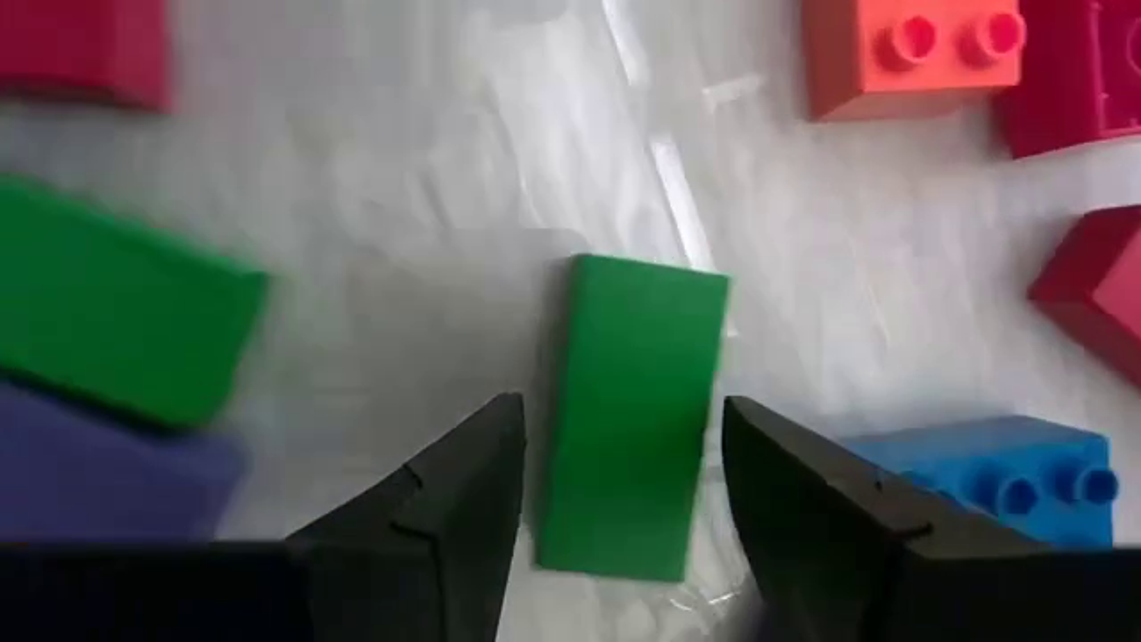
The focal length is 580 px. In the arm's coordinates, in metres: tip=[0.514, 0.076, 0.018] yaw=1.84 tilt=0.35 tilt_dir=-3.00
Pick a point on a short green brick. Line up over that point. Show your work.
Short green brick: at (628, 411)
Spot straight below the gripper: (622, 413)
Gap right in the picture ~ 0.001 m
Gap up in the picture ~ 0.001 m
Picture right, in the arm's axes = (cos(yaw), sin(yaw)) = (cos(1.84), sin(1.84)) = (-0.266, 0.964)
Picture up, in the arm's axes = (-sin(yaw), cos(yaw)) = (-0.964, -0.266)
Move = gap right * picture right + gap up * picture up = 0.001 * (-0.266, 0.964) + 0.001 * (-0.964, -0.266) = (-0.001, 0.001) m
Target = tip + move = (0.514, 0.076) + (-0.001, 0.001) = (0.513, 0.077) m
Length of the move = sqrt((-0.001)**2 + 0.001**2) = 0.001 m
Lined up already (within 0.02 m)? 0.001 < 0.02, so yes
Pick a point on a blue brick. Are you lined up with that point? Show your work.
Blue brick: at (972, 473)
Spot straight below the gripper: (622, 413)
Gap right in the picture ~ 0.071 m
Gap up in the picture ~ -0.012 m
Picture right, in the arm's axes = (cos(yaw), sin(yaw)) = (cos(1.84), sin(1.84)) = (-0.266, 0.964)
Picture up, in the arm's axes = (-sin(yaw), cos(yaw)) = (-0.964, -0.266)
Move = gap right * picture right + gap up * picture up = 0.071 * (-0.266, 0.964) + (-0.012) * (-0.964, -0.266) = (-0.007, 0.072) m
Target = tip + move = (0.514, 0.076) + (-0.007, 0.072) = (0.507, 0.148) m
Length of the move = sqrt((-0.007)**2 + 0.072**2) = 0.072 m
Lined up (within 0.02 m)? 0.072 >= 0.02, so no
